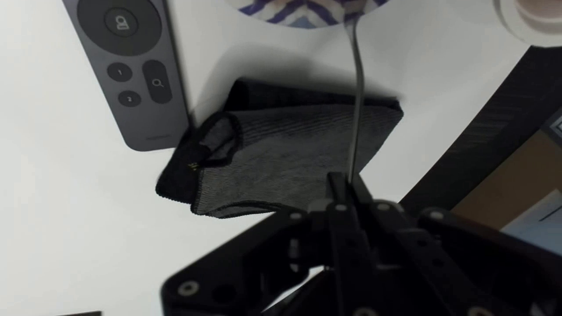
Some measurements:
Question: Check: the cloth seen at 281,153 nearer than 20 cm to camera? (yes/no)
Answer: no

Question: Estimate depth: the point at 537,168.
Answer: Its depth is about 191.5 cm.

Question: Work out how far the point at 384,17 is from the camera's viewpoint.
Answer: Maybe 21.0 cm.

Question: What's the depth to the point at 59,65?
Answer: Close to 18.3 cm.

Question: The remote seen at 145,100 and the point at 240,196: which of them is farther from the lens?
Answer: The point at 240,196.

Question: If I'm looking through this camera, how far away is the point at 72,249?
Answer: Looks like 32.3 cm.

